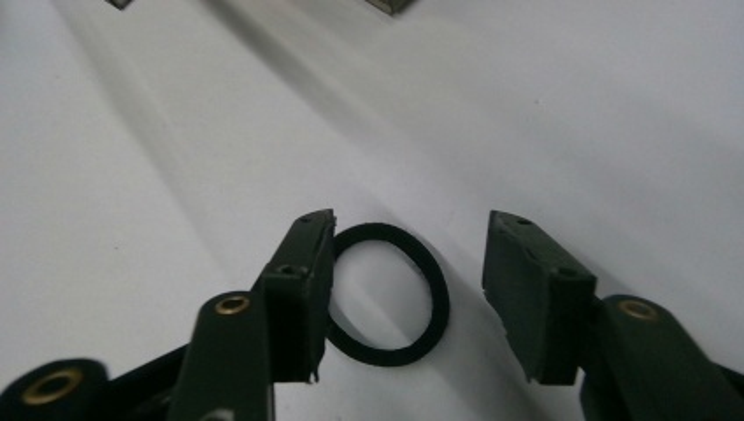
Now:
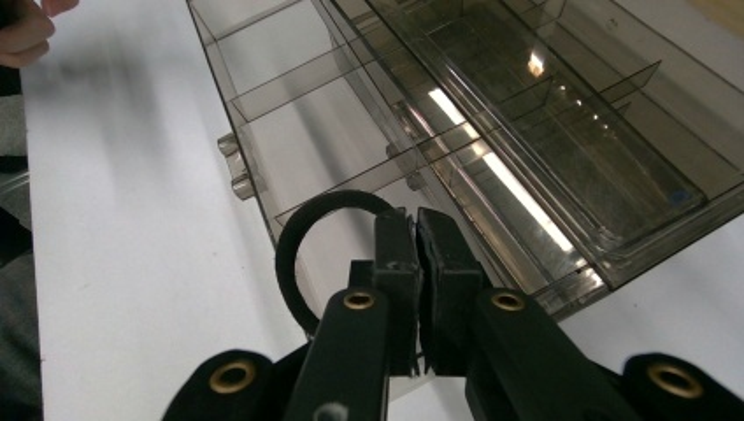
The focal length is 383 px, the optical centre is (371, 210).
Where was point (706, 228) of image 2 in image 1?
out of view
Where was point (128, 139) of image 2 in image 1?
out of view
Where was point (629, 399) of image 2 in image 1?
on the gripper
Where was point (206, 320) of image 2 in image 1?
[55, 135]
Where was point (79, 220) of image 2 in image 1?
out of view
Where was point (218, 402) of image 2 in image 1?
on the gripper
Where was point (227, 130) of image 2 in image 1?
out of view
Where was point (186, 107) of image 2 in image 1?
out of view
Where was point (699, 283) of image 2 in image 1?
out of view
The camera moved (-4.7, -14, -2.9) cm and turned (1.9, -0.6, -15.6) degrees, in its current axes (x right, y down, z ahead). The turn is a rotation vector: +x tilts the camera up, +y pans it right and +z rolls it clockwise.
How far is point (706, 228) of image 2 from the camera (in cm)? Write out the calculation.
Same point in image 1: out of view, so can't triangulate
Depth by eye ≈ 11.3 cm
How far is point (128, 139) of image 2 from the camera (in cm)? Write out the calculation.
Same point in image 1: out of view, so can't triangulate
Depth by eye ≈ 30.2 cm
